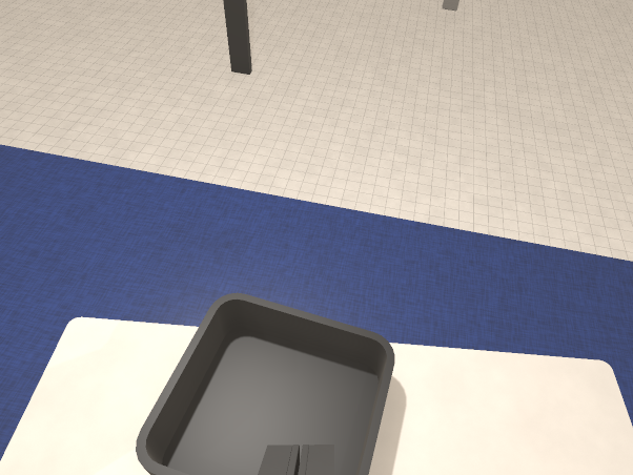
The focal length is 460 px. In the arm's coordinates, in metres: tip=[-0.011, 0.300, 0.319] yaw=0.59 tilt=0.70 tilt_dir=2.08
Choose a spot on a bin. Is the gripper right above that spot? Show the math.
Bin: at (266, 398)
Going straight down, the gripper lands: below the picture
Offset right in the picture: about -0.036 m
Offset up in the picture: about 0.132 m
Picture right, in the arm's axes = (cos(yaw), sin(yaw)) = (cos(0.59), sin(0.59)) = (0.831, 0.556)
Picture up, in the arm's axes = (-sin(yaw), cos(yaw)) = (-0.556, 0.831)
Move = offset right * picture right + offset up * picture up = -0.036 * (0.831, 0.556) + 0.132 * (-0.556, 0.831) = (-0.103, 0.090) m
New position = tip + move = (-0.011, 0.300) + (-0.103, 0.090) = (-0.114, 0.390) m
Distance to move = sqrt((-0.103)^2 + 0.090^2) = 0.137 m
Lined up (within 0.02 m)? 0.137 >= 0.02, so no
